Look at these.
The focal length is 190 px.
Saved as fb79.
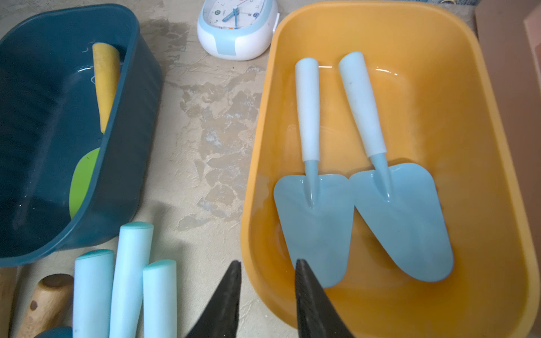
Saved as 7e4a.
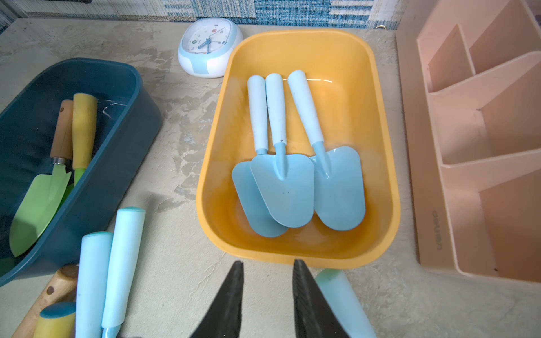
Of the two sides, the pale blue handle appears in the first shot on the right.
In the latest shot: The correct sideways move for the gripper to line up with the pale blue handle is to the left.
